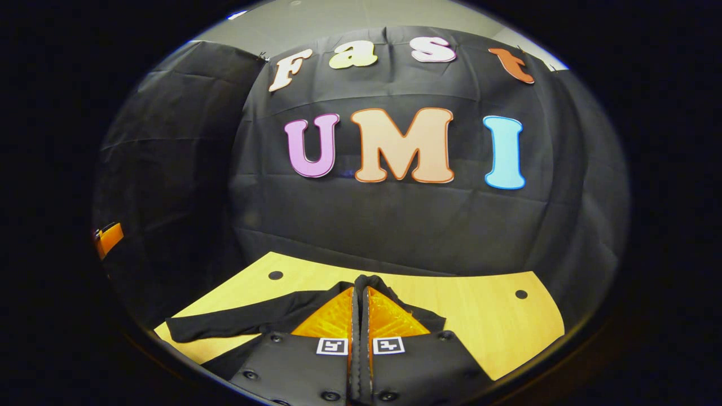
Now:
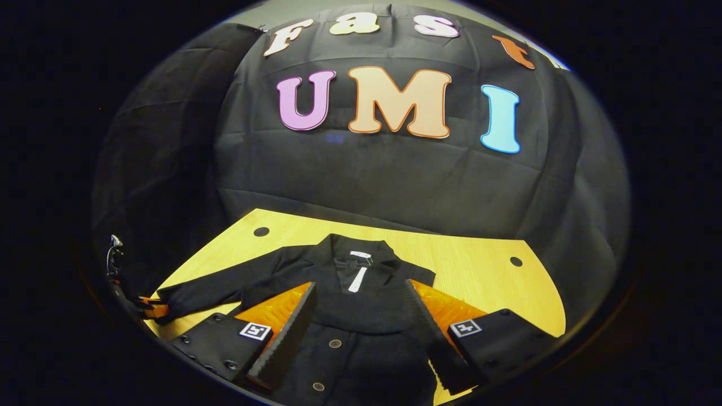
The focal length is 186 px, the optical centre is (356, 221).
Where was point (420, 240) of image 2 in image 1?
[426, 283]
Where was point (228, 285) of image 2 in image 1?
[245, 320]
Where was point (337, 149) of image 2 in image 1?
[345, 196]
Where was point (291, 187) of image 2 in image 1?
[305, 231]
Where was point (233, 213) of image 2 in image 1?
[249, 253]
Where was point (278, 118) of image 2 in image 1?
[289, 163]
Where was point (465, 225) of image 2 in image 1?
[473, 264]
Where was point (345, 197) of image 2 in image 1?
[356, 242]
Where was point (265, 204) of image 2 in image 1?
[279, 247]
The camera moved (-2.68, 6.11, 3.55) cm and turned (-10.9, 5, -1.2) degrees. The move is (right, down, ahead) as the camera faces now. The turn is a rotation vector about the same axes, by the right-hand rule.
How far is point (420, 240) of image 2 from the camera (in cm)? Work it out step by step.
Same point in image 1: (426, 283)
Lens distortion: too large to triangulate
Depth by eye ≈ 56.1 cm
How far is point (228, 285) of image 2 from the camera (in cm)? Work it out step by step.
Same point in image 1: (245, 320)
Lens distortion: too large to triangulate
Depth by eye ≈ 31.1 cm
